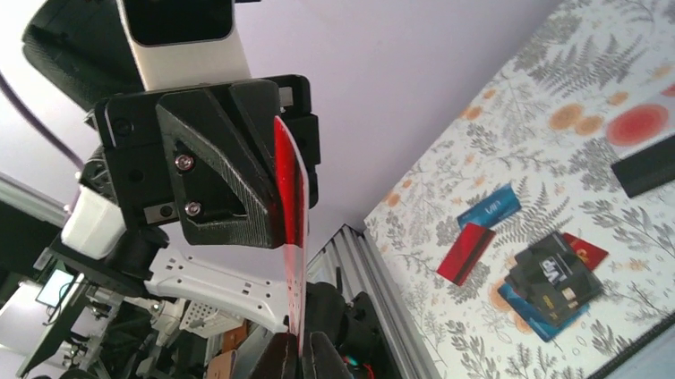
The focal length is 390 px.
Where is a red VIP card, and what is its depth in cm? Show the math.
Position in the image: (475, 237)
Endpoints: (448, 280), (482, 226)
Span in pixels = √((482 - 448)² + (280 - 226)²) = 64 px
Physical span ≈ 8.6 cm
Depth = focal length · physical span / span in pixels = 390 · 8.6 / 64 = 52.4 cm
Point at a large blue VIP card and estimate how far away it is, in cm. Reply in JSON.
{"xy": [499, 206], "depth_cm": 51.3}
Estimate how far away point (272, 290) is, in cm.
50.1
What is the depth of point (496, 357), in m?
0.41
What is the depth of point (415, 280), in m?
0.57
